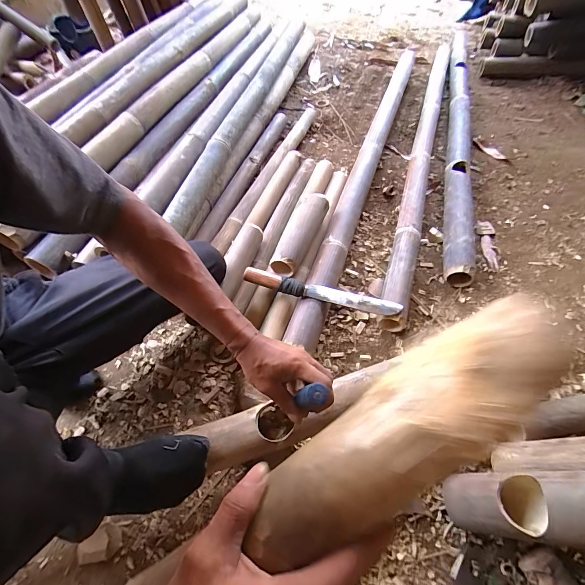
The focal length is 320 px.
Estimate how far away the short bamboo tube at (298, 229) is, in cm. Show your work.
Edges: (319, 193), (279, 274)
True span ≈ 22.6 cm
Span in the image = √((319 − 279)² + (274 − 193)²) = 90 px
Distance from the camera = focal length × true span / span in the image = 320 × 22.6 / 90 = 80.4 cm
